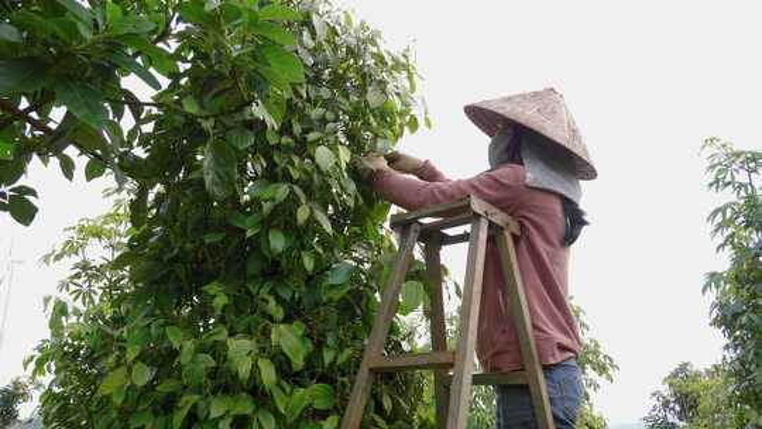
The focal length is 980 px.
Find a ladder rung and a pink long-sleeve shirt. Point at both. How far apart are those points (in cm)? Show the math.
Ladder rung: at (412, 361), depth ≈ 254.2 cm
Pink long-sleeve shirt: at (529, 260), depth ≈ 273.0 cm
Gap in the image plane ≈ 42.0 cm
Depth gap = 273.0 - 254.2 = 18.8 cm
Straight-line distance = sqrt(gap in the image plane^2 + depth gap^2) = sqrt(42.0^2 + 18.8^2) = 46.0 cm
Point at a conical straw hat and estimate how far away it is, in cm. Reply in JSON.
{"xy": [538, 120], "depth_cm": 275.5}
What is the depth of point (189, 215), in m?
2.708
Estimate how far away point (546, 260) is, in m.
2.725
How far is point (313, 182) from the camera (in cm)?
266.3
